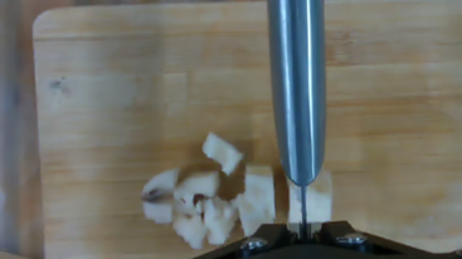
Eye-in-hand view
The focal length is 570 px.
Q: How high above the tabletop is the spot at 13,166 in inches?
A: 0.0
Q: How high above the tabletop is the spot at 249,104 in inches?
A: 0.6
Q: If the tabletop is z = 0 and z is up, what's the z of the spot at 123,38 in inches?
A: 0.6
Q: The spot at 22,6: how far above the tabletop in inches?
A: 0.0
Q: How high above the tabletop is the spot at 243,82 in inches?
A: 0.6
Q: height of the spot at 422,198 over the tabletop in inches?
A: 0.7
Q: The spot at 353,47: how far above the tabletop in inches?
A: 0.7
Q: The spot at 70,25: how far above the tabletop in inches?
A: 0.7
